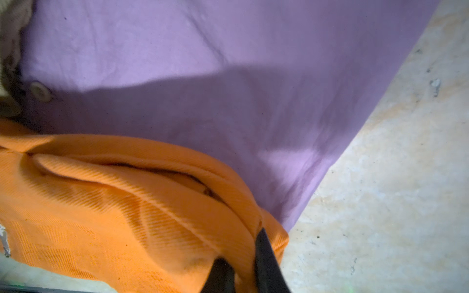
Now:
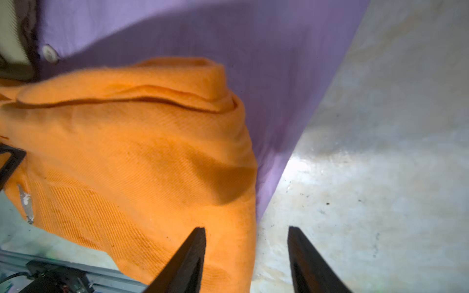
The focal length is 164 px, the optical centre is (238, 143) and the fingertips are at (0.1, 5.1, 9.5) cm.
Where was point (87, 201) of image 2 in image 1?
[85, 239]
